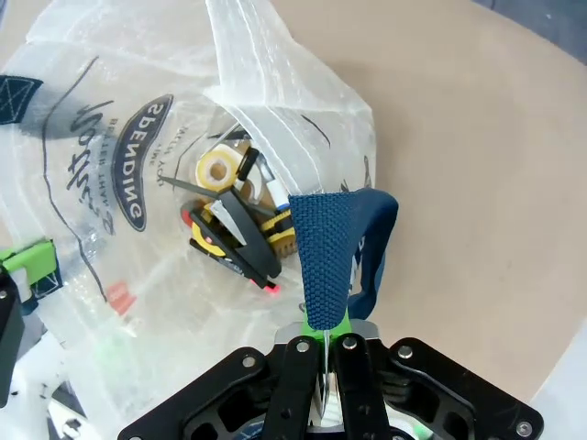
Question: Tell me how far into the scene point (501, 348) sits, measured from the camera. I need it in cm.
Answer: 45.1

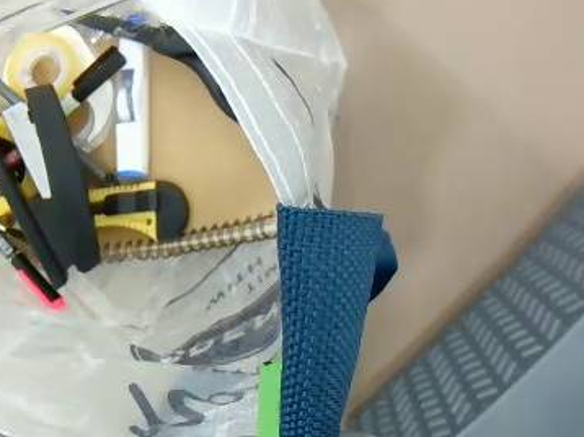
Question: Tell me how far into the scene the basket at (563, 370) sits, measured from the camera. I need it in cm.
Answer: 43.5

